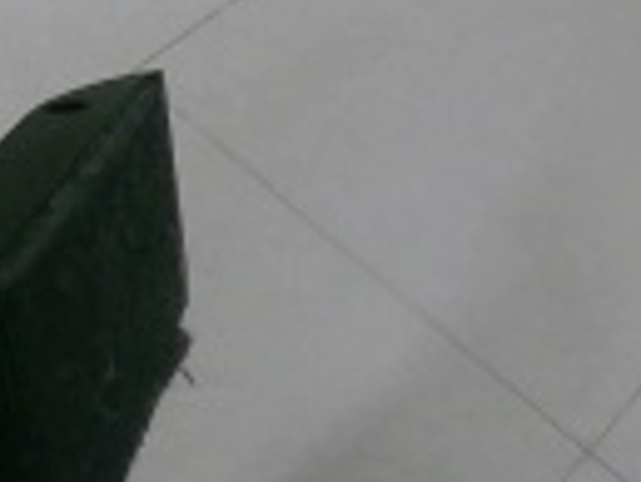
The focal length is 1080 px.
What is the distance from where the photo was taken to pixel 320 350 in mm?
152

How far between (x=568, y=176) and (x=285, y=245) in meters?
0.046

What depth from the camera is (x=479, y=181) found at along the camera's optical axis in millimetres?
167

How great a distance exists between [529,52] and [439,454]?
0.073 metres

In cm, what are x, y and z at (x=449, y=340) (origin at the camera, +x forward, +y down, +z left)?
(15.3, 1.4, -1.9)

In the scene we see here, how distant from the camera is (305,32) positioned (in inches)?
7.19

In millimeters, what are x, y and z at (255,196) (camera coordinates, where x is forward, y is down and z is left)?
(166, -7, 9)

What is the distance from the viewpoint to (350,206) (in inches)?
6.48

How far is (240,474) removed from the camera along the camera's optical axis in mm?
143

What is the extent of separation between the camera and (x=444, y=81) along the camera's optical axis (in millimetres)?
177

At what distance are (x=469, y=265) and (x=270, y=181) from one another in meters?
0.033

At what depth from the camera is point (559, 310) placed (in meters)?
0.155

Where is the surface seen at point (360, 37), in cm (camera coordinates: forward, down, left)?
(18.2, -3.4, -0.7)

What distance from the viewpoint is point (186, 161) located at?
0.558 ft

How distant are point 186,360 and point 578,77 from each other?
0.260 feet

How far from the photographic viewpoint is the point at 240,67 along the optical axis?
0.179 metres
